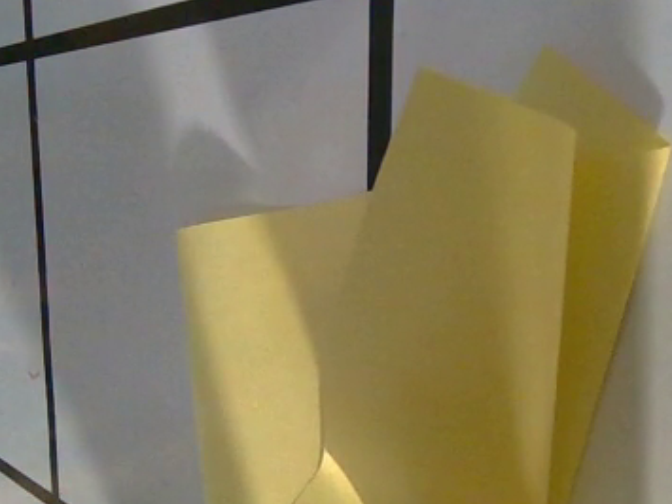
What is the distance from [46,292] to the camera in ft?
0.544

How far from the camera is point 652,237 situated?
68 mm

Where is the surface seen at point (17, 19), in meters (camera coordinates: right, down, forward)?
(-0.066, -0.048, 0.165)

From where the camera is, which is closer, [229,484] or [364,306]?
[364,306]

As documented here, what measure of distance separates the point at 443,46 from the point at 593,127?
21 millimetres

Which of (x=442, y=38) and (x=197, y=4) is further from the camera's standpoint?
(x=197, y=4)

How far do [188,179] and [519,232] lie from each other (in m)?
0.064

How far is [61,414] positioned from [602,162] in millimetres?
135

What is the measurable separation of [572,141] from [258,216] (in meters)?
0.051

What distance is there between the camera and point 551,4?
2.94 inches

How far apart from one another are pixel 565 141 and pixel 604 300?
1.6cm

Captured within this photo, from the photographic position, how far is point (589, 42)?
7.2 cm

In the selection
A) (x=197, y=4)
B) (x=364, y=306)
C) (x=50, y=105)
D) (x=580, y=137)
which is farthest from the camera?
(x=50, y=105)

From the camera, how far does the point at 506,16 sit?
0.079 m

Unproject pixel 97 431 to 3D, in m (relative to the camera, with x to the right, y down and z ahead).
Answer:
(-0.048, 0.037, 0.154)

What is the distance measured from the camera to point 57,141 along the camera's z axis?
0.511 feet

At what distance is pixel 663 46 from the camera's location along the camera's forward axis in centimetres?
6.7

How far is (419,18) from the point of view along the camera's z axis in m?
0.087

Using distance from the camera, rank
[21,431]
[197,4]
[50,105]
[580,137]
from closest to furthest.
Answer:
[580,137] → [197,4] → [50,105] → [21,431]

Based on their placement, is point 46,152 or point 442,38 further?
point 46,152

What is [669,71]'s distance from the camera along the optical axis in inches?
2.62

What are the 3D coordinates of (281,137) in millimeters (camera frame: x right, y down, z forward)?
(-7, -16, 106)
